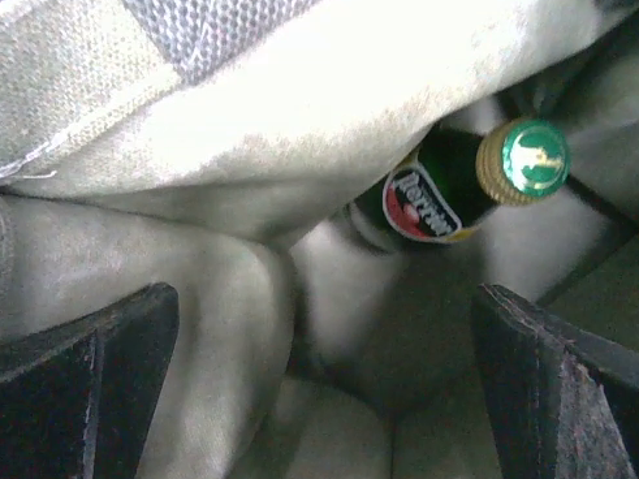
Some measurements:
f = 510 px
Camera distance of point (72, 363)? (in centimetres) Roughly is fine.
Answer: About 9 cm
Give the depth of point (0, 218) relative to the camera. (in centimetres) Roughly is fine.
Answer: About 10 cm
Range to point (229, 175)? (in centimetres) Roughly is fine.
Answer: About 13 cm
Give the 3D distance separating point (413, 163) and point (570, 198). (in centimetres) Roughly is fine.
Answer: About 18 cm
How far is point (197, 115) from where the picture was taken? (in centimetres) Roughly is fine.
Answer: About 11 cm
Tell me the distance from the viewpoint to point (210, 128). (in centimetres) Roughly is fine.
Answer: About 11 cm
